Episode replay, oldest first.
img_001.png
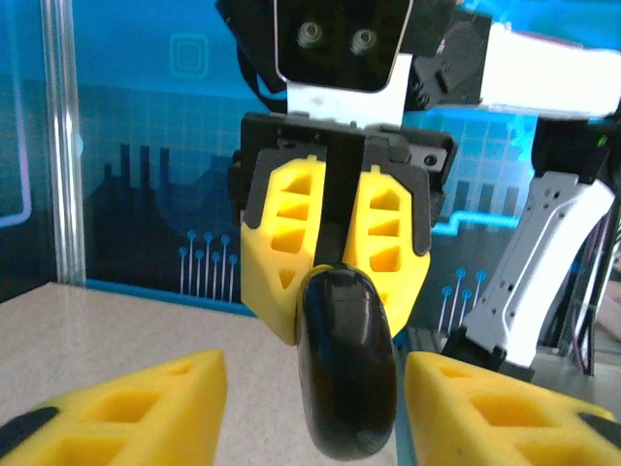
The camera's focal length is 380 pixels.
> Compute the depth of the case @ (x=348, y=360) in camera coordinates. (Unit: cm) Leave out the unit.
7.7
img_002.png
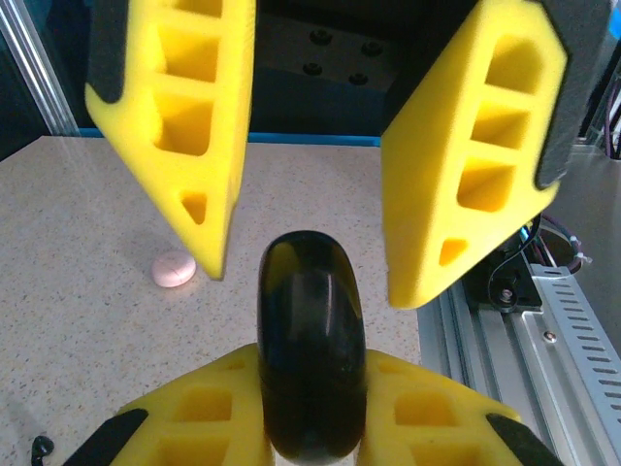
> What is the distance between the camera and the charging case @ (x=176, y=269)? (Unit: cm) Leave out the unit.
40.5
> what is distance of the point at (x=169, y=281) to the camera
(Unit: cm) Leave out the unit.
40.2
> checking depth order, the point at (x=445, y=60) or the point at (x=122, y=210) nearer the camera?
point at (x=445, y=60)
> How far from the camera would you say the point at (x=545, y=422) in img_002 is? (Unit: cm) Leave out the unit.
28.6
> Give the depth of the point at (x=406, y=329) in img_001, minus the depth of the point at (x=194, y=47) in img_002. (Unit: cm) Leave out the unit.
67.0
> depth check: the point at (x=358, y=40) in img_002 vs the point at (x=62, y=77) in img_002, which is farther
point at (x=62, y=77) in img_002
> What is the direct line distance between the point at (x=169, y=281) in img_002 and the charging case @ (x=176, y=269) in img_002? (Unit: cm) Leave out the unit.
1.4
